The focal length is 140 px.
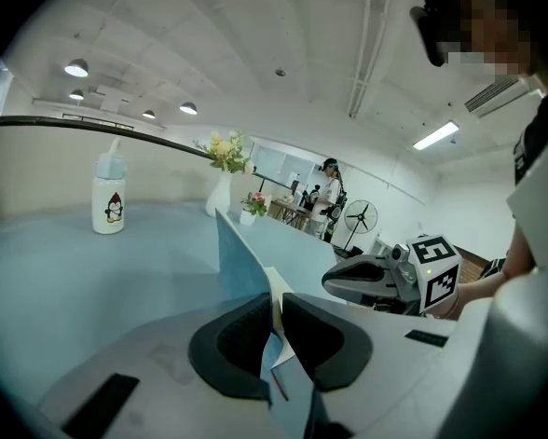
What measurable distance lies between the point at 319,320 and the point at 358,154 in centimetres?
401.6

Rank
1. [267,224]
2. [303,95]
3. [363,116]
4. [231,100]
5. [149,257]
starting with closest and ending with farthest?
1. [149,257]
2. [267,224]
3. [363,116]
4. [303,95]
5. [231,100]

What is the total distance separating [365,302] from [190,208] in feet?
2.172

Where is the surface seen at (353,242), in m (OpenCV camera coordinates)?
(2.040, 0.586, 3.300)

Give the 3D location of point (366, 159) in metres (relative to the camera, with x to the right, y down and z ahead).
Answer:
(2.306, -1.505, 3.018)

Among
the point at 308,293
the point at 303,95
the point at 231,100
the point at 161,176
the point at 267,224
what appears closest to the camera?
the point at 308,293

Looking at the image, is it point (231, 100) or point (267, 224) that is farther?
point (231, 100)

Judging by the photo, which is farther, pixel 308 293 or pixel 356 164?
pixel 356 164

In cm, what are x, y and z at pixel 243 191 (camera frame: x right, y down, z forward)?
(-26.1, -24.3, 119.2)

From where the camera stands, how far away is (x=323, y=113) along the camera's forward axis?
3100mm

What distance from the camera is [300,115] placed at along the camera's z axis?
127.66 inches

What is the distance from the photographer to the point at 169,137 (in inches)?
172.47

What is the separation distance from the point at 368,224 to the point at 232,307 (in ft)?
11.633

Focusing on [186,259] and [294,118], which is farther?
[294,118]

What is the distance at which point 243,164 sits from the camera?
553mm

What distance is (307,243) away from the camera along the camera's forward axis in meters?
0.699

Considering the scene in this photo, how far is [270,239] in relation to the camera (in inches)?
23.05

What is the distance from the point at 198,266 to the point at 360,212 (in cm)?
349.2

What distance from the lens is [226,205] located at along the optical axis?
0.593 meters

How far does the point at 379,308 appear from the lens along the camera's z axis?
153mm

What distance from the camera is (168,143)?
18.37 inches

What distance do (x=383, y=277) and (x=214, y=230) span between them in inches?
18.72

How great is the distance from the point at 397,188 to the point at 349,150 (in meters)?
1.593
